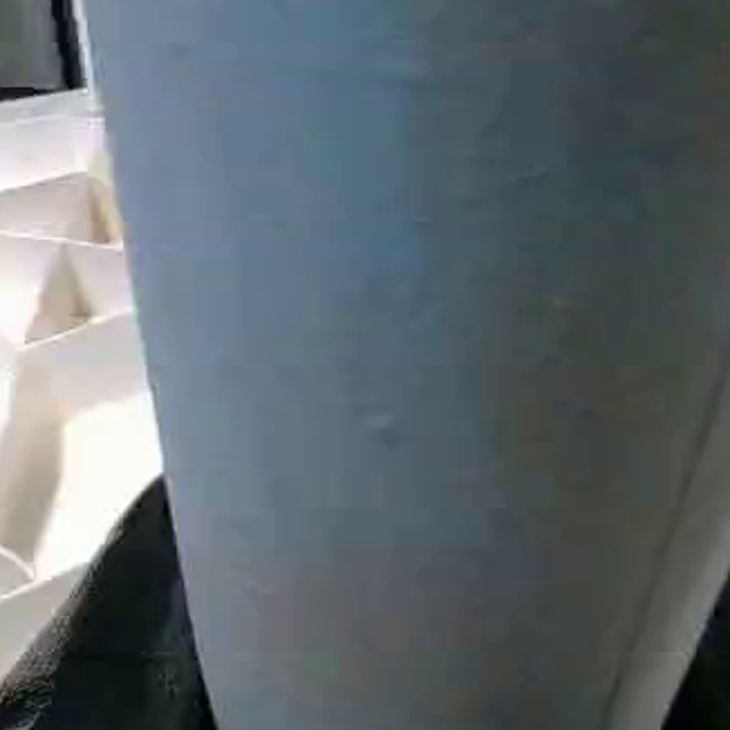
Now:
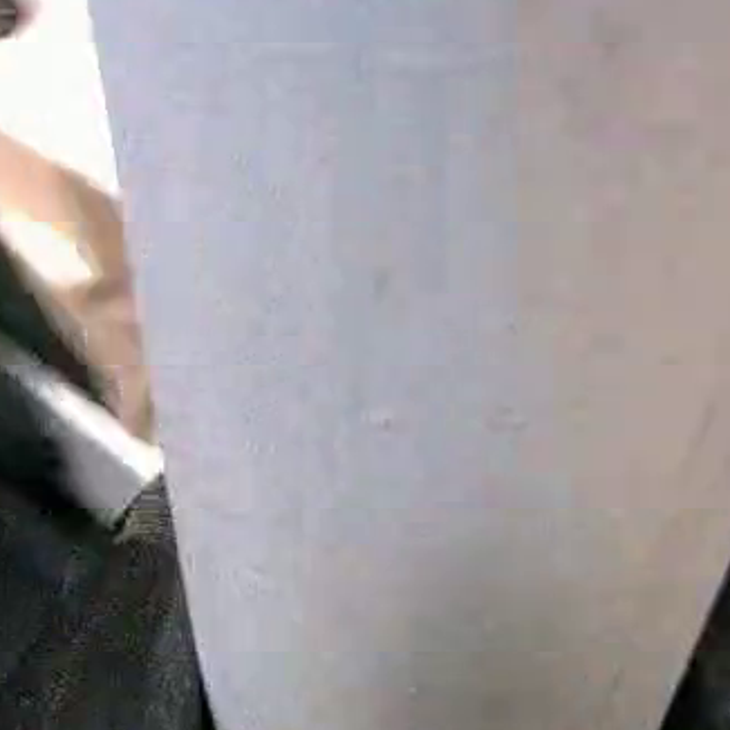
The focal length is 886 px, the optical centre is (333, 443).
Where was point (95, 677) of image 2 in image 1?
on the gripper
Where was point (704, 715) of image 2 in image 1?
on the gripper
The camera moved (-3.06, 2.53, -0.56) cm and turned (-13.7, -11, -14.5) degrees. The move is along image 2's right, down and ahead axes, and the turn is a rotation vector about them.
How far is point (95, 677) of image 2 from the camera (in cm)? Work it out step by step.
In image 1: it moves with the camera, so can't triangulate
Depth: about 6.8 cm
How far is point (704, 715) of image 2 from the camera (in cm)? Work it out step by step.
In image 1: it moves with the camera, so can't triangulate
Depth: about 7.1 cm
